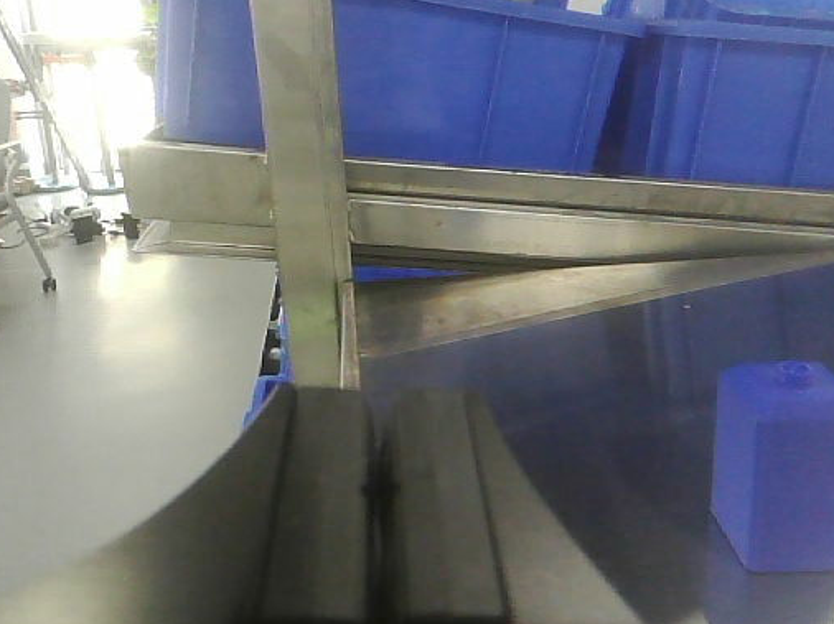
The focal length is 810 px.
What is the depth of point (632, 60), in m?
0.802
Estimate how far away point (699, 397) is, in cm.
46.2
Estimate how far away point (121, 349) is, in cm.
227.8
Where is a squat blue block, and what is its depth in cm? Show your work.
Location: (791, 461)
Edges: (787, 572), (800, 362)
Apparent span = √((800 − 787)² + (572 − 362)²) = 210 px
Actual span ≈ 8.0 cm
Distance = focal length × actual span ÷ apparent span = 810 × 8.0 ÷ 210 = 30.9 cm
